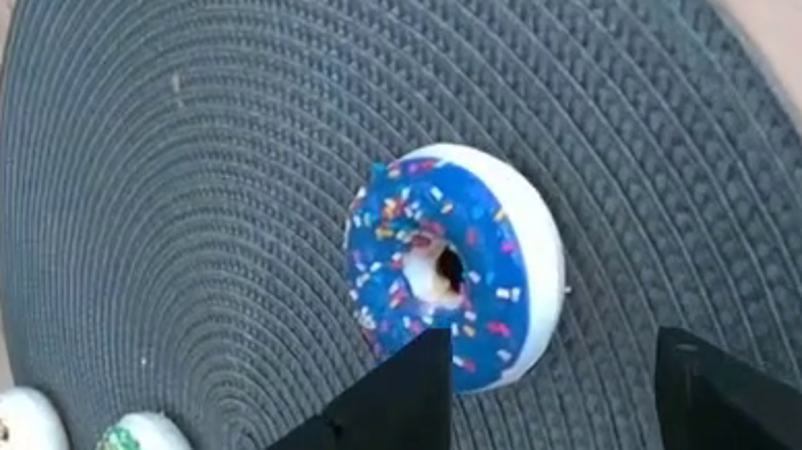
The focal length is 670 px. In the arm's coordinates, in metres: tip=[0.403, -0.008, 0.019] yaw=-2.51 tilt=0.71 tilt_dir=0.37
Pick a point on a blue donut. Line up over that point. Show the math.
Blue donut: pixel (451, 269)
Going straight down, the gripper lands at: (614, 327)
Offset right in the picture ≈ -0.032 m
Offset up in the picture ≈ 0.007 m
Picture right, in the arm's axes = (cos(yaw), sin(yaw)) = (cos(-2.51), sin(-2.51)) = (-0.807, -0.590)
Picture up, in the arm's axes = (-sin(yaw), cos(yaw)) = (0.590, -0.807)
Move = offset right · picture right + offset up · picture up = -0.032 · (-0.807, -0.590) + 0.007 · (0.590, -0.807) = (0.030, 0.013) m
Goal = tip + move = (0.403, -0.008) + (0.030, 0.013) = (0.433, 0.005) m
Distance to move = √(0.030² + 0.013²) = 0.033 m
Already lined up (within 0.02 m)? 0.033 ≥ 0.02, so no
